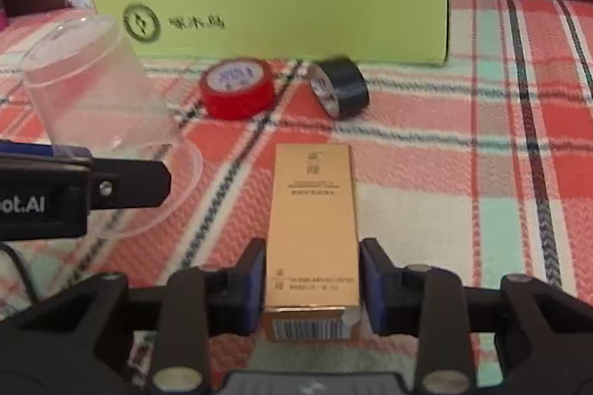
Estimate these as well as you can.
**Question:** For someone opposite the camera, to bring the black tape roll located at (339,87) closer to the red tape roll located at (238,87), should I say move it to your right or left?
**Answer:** right

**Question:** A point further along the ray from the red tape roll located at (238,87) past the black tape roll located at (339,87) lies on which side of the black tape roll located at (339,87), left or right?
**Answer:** right

